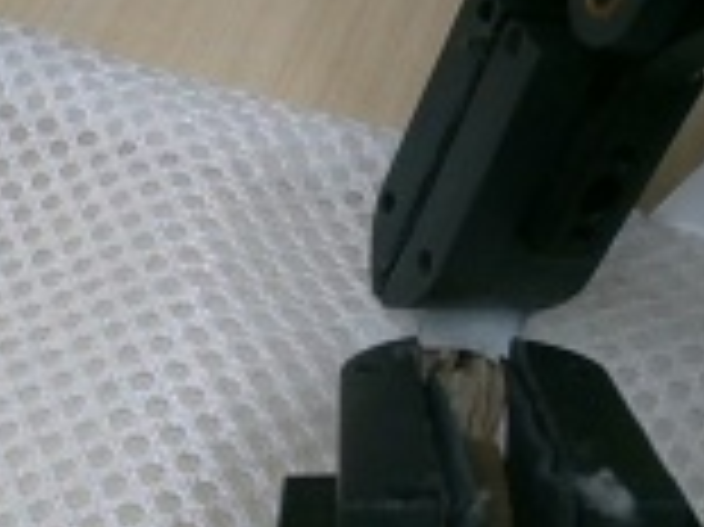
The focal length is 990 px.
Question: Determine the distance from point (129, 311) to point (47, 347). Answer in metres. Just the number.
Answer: 0.011

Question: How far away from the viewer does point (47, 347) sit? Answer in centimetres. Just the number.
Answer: 12.5

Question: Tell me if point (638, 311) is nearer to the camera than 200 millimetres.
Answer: yes

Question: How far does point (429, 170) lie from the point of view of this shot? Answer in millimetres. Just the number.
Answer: 114

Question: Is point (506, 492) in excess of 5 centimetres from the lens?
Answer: yes

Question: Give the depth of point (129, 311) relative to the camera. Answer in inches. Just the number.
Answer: 5.0

